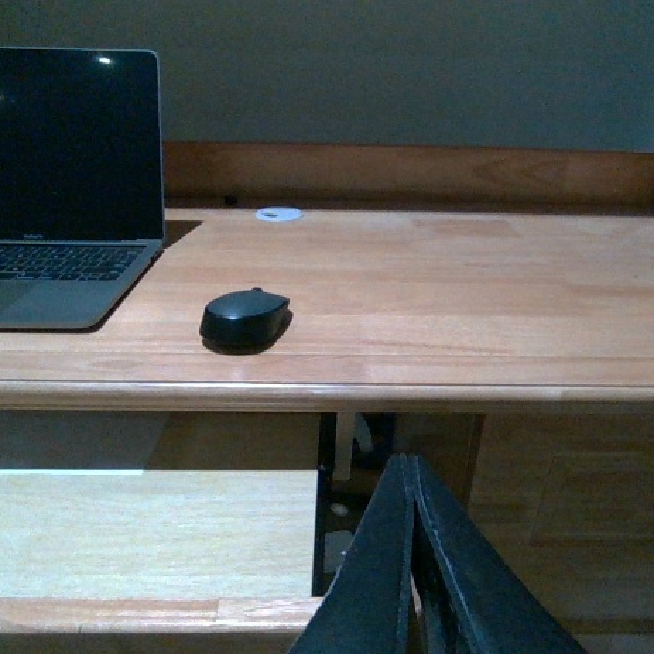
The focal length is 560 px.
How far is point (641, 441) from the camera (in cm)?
44.0
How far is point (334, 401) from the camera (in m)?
0.40
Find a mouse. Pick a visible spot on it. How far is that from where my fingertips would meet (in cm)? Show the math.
Where the fingertips would meet: at (390, 472), depth ≈ 10.0 cm
Mouse: at (245, 317), depth ≈ 42.6 cm
Ahead = object depth − fingertip depth = 42.6 − 10.0 = 32.6 cm
Right of the fingertips ≈ -8.4 cm
Down from the fingertips ≈ -4.4 cm
Distance = √(ahead² + right² + down²) = √(32.6² + (-8.4)² + (-4.4)²) = 34.0 cm
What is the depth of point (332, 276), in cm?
57.9
